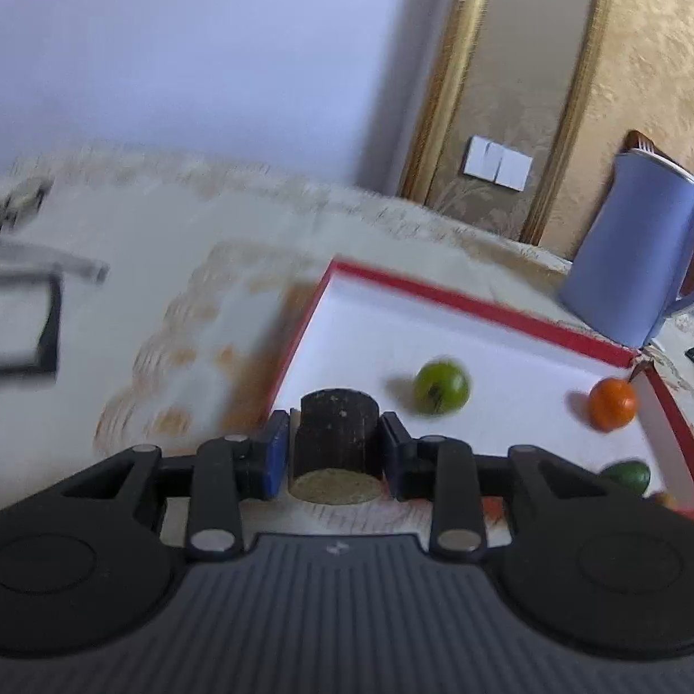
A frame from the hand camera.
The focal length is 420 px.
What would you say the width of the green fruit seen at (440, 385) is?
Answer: 3.4 centimetres
